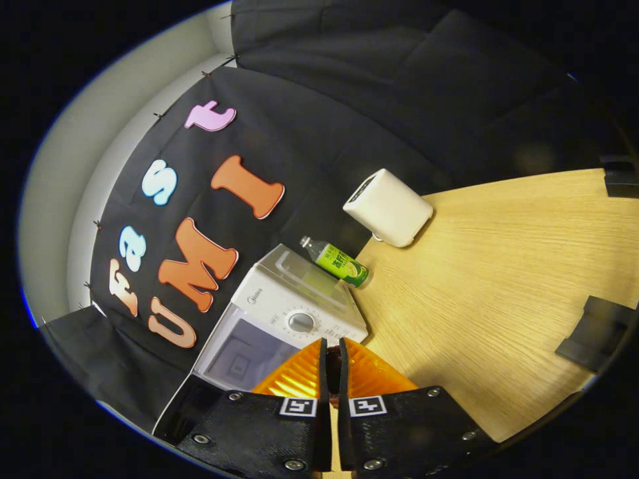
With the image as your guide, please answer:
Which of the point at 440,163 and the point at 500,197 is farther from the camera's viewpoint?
the point at 440,163

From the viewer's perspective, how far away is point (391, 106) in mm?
583

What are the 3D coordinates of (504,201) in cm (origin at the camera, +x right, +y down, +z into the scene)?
(29.2, -7.1, 23.7)

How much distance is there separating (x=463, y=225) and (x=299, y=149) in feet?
2.063

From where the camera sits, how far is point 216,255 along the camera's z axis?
73.9 cm

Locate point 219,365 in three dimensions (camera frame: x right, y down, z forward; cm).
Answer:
(-26.4, 36.5, 41.5)

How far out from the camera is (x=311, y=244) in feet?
1.688

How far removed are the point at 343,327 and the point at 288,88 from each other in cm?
99.9

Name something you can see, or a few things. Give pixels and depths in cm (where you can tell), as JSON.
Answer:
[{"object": "green bottle", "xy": [339, 263], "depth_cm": 49.8}, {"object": "white microwave", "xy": [295, 313], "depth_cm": 30.0}, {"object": "white boxy appliance", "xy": [389, 207], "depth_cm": 38.9}, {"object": "door", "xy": [179, 406]}]

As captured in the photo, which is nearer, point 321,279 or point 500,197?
point 500,197

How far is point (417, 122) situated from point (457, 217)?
0.489 m

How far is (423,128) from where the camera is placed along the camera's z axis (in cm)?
59.2

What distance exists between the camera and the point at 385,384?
7.4 cm

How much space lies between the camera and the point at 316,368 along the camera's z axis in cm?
9.2

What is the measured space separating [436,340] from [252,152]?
0.832 meters

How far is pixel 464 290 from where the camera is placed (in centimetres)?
22.4

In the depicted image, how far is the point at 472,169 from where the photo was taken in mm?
587

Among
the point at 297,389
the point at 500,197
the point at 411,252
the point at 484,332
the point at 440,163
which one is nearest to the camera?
the point at 297,389
